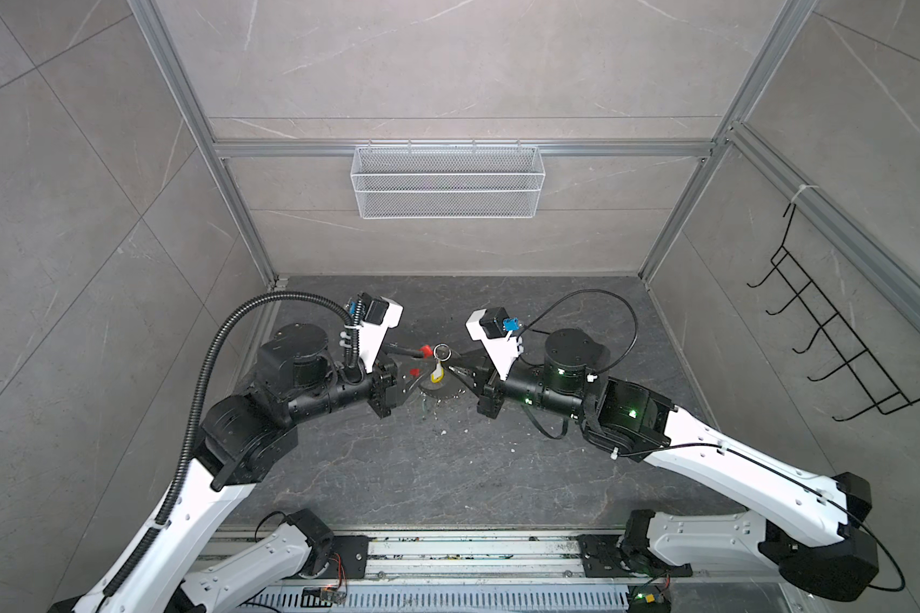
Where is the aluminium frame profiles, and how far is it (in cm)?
(861, 226), 64.0 cm
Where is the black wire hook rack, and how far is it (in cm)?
(857, 358), 63.9 cm
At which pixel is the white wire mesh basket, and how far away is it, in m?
(502, 186), 0.900 m
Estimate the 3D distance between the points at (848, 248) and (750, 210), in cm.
27.5
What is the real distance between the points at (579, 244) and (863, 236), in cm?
61.2
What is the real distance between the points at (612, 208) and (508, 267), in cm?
34.1
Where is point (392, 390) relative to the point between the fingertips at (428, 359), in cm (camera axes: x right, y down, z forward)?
-4.2, 2.9, -7.0
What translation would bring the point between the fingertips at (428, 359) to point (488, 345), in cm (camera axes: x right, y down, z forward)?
7.9, -2.7, -6.4
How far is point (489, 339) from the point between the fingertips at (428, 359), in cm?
11.0
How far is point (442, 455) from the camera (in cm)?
87.9
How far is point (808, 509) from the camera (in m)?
0.399
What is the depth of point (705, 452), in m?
0.431
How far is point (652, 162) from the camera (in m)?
0.983
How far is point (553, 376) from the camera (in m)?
0.460
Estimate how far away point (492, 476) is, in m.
0.850
